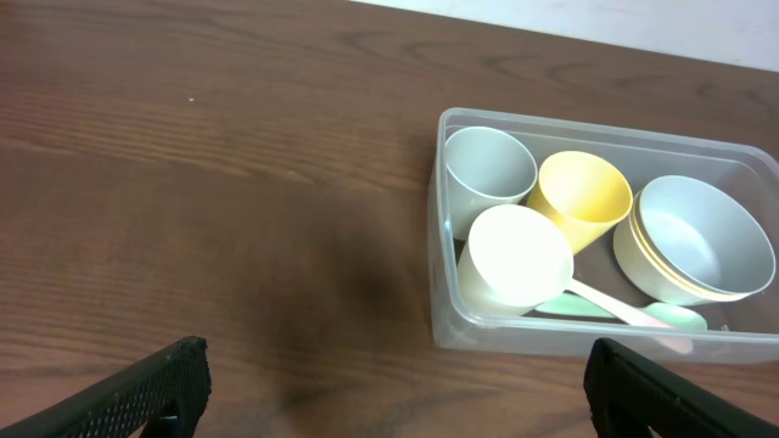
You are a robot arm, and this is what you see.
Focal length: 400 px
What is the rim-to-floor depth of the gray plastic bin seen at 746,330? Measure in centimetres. 9.8 centimeters.
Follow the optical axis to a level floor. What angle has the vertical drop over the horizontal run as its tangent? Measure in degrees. 56°.
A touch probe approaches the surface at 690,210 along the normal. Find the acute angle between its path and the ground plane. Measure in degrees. 11°.
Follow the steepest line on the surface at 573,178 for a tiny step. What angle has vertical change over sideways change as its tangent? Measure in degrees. 53°.
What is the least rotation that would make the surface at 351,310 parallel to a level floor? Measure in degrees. 0°.
